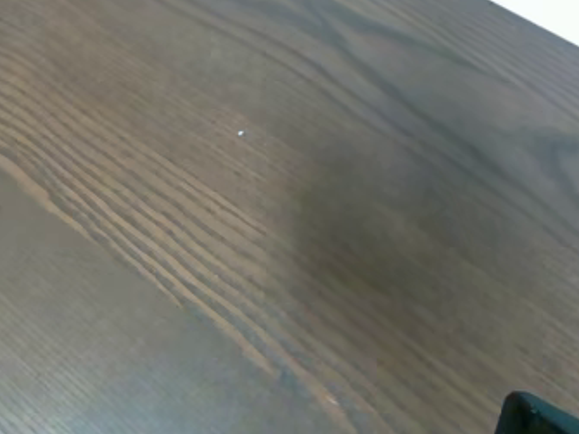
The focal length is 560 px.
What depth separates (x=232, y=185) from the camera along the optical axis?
409 mm

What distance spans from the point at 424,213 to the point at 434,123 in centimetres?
7.6

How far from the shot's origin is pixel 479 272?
0.41m

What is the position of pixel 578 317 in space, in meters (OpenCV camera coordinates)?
(0.191, 0.068, 0.402)

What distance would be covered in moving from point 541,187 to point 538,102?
0.239 feet

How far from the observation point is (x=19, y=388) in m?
0.34

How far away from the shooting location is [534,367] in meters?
0.39

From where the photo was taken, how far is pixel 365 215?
16.23 inches

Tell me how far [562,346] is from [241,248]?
222mm

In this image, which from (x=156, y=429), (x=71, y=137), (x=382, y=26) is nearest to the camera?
(x=156, y=429)

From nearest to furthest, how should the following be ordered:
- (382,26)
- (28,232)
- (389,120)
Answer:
(28,232) → (389,120) → (382,26)

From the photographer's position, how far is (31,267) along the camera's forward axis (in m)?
0.37

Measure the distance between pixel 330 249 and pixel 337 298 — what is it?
0.04m

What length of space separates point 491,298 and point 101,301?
0.27m

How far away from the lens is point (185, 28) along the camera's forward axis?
17.99 inches

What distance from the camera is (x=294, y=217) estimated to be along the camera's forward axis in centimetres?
40.5

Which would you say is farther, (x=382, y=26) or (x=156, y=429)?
(x=382, y=26)

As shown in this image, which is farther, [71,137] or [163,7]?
[163,7]

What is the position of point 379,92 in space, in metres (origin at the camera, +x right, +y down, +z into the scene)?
(0.068, -0.097, 0.452)

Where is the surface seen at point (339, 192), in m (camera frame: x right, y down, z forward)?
(0.034, -0.017, 0.416)

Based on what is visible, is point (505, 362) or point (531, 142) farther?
point (531, 142)

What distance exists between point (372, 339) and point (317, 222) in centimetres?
8.9

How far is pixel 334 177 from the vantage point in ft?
1.38
